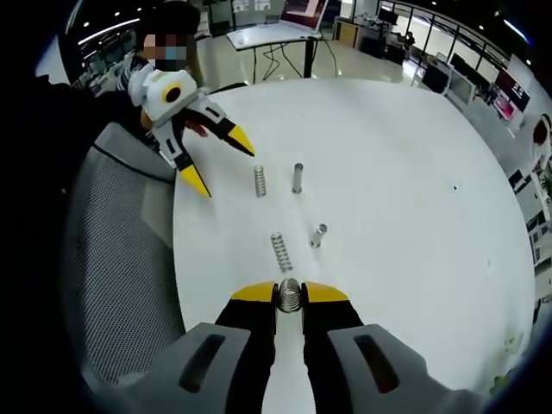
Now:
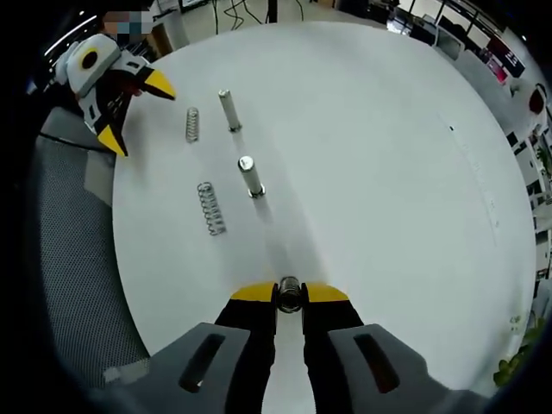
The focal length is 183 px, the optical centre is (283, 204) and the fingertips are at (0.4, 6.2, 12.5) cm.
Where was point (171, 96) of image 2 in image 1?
[251, 152]
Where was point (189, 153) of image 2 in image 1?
[258, 204]
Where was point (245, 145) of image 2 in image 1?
[305, 206]
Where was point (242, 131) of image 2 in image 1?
[302, 193]
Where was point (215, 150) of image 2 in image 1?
[281, 206]
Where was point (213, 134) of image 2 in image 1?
[278, 192]
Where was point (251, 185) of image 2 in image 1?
[313, 238]
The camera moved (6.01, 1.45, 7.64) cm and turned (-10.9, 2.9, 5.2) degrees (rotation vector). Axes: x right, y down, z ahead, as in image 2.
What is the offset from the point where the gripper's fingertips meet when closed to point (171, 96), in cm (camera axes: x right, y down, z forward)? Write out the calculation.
Same point in image 1: (251, 152)
Lens distortion: too large to triangulate
Depth ≈ 14.8 cm
Right of the camera ≈ -12.4 cm
Down from the camera ≈ -12.0 cm
From the fingertips = (right, down, depth) - fingertips = (-12.4, -12.0, 14.8) - (0.4, 6.2, 12.5) = (-12.8, -18.2, 2.3) cm
Would the fingertips close on that exact spot? no
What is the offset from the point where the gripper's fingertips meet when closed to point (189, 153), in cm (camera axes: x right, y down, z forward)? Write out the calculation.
Same point in image 1: (258, 204)
Lens distortion: too large to triangulate
Depth ≈ 19.4 cm
Right of the camera ≈ -11.3 cm
Down from the camera ≈ -6.2 cm
From the fingertips = (right, down, depth) - fingertips = (-11.3, -6.2, 19.4) - (0.4, 6.2, 12.5) = (-11.7, -12.4, 6.9) cm
Would the fingertips close on that exact spot? no
